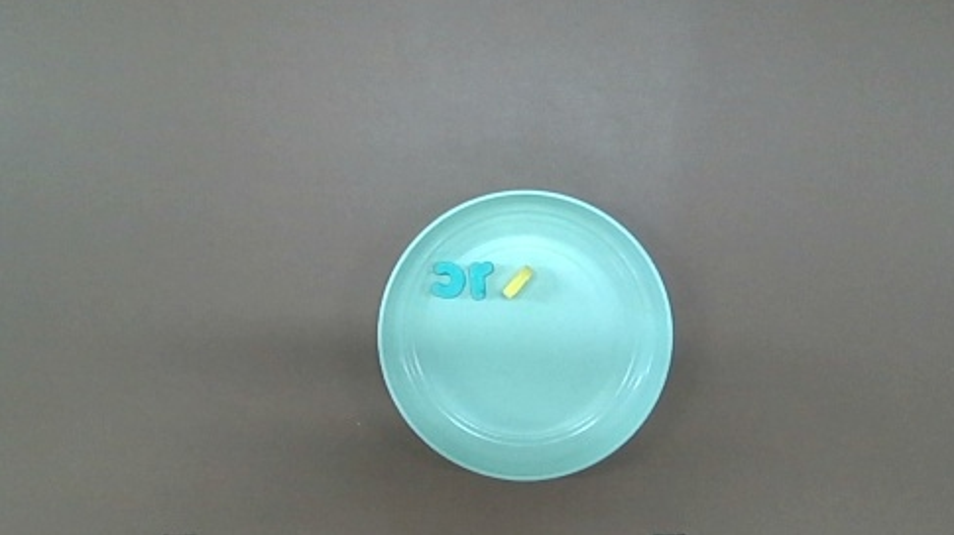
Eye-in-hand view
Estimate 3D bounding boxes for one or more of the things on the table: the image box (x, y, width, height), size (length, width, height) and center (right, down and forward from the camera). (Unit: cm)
- light green plate: [378, 191, 295, 289], [19.3, 19.2, 2.3], [3.2, 4.7, 52.7] cm

